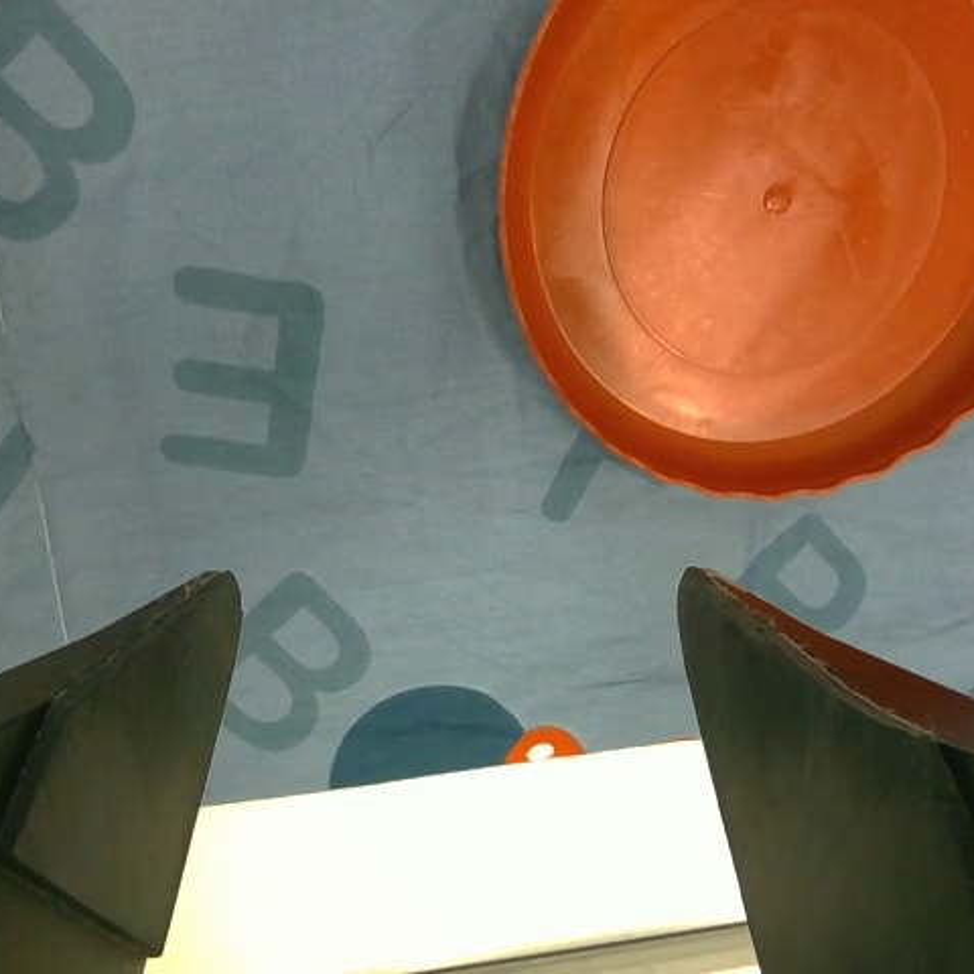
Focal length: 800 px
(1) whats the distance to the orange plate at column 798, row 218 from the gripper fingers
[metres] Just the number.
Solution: 0.167
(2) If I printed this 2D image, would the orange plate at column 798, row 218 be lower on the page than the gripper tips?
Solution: no
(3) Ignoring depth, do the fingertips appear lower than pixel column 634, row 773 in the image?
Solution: no
